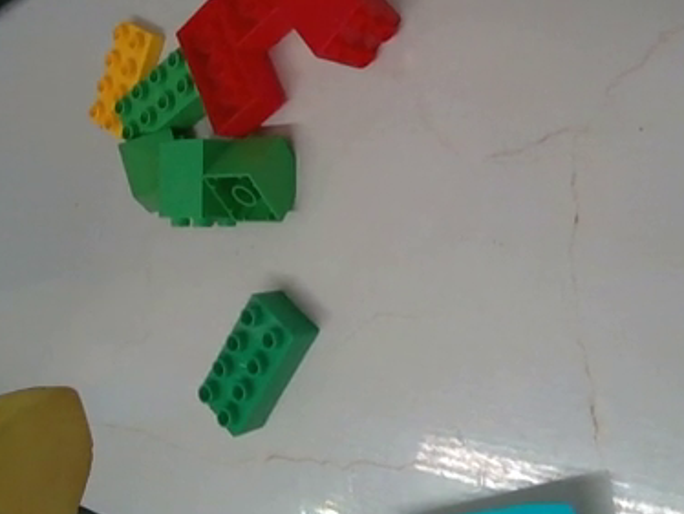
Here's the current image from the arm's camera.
(1) Which side of the frame should the green brick located at (264, 350) be slid toward to align with the gripper?
A: right
B: left
Solution: A
(2) where is the green brick located at (264, 350) relative to the yellow brick located at (134, 53) in camera left/right, up/down, forward/back terms?
A: 93 millimetres left, then 148 millimetres down, then 79 millimetres back
B: 93 millimetres right, then 148 millimetres up, then 79 millimetres back
C: 93 millimetres left, then 148 millimetres up, then 79 millimetres back
D: 93 millimetres right, then 148 millimetres down, then 79 millimetres back
Solution: D
